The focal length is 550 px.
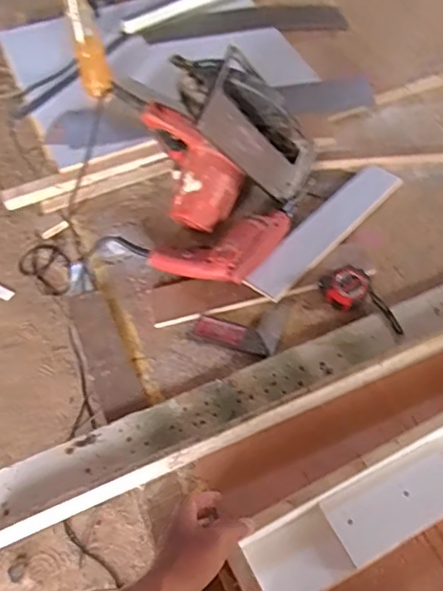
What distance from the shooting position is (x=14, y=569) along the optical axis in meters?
1.45

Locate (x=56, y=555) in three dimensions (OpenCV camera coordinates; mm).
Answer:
(-438, 695, 1462)

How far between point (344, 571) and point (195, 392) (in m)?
0.31

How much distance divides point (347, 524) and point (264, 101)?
616 millimetres

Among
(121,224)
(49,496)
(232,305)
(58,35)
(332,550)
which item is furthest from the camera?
(58,35)

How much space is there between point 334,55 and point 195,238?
57.1cm

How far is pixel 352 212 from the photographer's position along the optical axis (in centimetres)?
95.3

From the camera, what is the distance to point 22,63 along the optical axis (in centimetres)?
128.5

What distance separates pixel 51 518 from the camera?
667 mm

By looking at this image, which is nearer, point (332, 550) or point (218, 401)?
point (332, 550)

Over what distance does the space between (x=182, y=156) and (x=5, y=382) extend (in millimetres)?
1157

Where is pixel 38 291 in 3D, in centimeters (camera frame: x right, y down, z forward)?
(-61.0, -0.2, 198.6)

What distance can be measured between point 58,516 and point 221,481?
0.657 ft

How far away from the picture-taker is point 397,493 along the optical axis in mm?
626

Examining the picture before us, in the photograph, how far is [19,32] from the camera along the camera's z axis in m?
1.31

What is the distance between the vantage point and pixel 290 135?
0.93m

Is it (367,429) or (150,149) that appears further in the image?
(150,149)

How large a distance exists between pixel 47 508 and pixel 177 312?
337mm

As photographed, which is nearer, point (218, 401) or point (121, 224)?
point (218, 401)

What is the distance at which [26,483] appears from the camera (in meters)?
0.70

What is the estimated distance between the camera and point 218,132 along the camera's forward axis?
2.797 feet

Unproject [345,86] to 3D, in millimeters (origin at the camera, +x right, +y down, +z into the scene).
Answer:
(260, -425, 1180)

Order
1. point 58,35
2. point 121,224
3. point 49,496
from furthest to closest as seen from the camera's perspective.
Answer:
point 58,35 > point 121,224 > point 49,496
